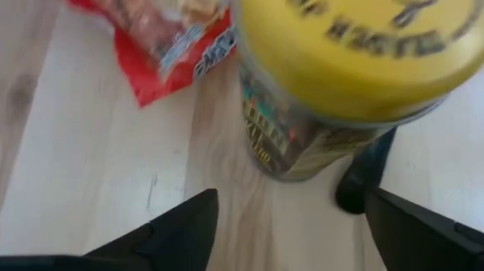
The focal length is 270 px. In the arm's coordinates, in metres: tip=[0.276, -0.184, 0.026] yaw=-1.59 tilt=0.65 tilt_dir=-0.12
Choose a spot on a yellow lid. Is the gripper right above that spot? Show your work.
Yellow lid: pixel (337, 83)
Where the gripper would land: (286, 209)
Error right in the picture ≈ -0.003 m
Error up in the picture ≈ 0.010 m
Picture right, in the arm's axes = (cos(yaw), sin(yaw)) = (cos(-1.59), sin(-1.59)) = (-0.019, -1.000)
Picture up, in the arm's axes = (-sin(yaw), cos(yaw)) = (1.000, -0.019)
Move = error right × picture right + error up × picture up = -0.003 × (-0.019, -1.000) + 0.010 × (1.000, -0.019) = (0.010, 0.003) m
Target = tip + move = (0.276, -0.184) + (0.010, 0.003) = (0.286, -0.181) m
Length of the move = √(0.010² + 0.003²) = 0.010 m
Lined up (within 0.02 m)? 0.010 < 0.02, so yes
